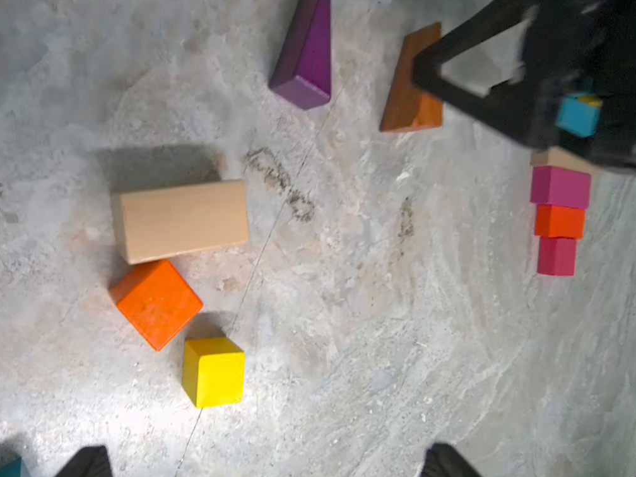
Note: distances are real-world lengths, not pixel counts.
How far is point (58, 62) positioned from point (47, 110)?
0.021 meters

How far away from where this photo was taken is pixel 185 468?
8.94 inches

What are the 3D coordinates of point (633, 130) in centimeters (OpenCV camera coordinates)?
(11.8, -3.9, 17.7)

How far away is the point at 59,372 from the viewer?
0.187m

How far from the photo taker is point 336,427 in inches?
11.15

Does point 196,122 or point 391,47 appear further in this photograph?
point 391,47

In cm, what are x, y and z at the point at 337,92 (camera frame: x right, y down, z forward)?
(1.1, -8.4, 26.1)

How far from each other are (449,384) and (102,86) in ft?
0.996

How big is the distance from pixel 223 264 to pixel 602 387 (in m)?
0.429

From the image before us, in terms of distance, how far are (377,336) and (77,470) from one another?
23.4 centimetres

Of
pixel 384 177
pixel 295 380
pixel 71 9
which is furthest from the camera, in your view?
pixel 384 177

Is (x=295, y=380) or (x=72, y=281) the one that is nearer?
(x=72, y=281)

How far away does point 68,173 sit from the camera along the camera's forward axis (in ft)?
0.593

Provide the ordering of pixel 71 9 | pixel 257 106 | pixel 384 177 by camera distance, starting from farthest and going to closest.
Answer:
pixel 384 177, pixel 257 106, pixel 71 9

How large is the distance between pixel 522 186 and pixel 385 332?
0.171m

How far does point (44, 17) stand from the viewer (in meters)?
0.170

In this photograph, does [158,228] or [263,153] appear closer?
[158,228]

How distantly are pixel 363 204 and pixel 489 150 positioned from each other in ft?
0.418

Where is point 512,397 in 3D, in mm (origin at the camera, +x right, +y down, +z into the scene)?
(160, 124, 387)

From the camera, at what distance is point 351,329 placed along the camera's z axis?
0.284 metres

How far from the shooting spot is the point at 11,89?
0.165m

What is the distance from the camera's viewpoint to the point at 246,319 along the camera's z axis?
24.0 cm

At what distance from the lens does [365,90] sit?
0.892 ft
